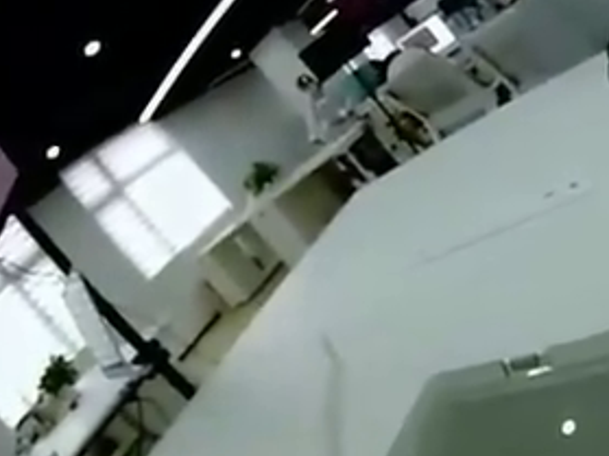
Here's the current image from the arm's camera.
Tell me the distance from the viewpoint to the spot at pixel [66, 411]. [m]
2.60
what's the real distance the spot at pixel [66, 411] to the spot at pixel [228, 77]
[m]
4.86
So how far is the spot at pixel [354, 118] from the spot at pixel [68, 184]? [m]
3.20
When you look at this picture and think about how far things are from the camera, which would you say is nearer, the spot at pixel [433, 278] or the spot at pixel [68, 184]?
spot at pixel [433, 278]
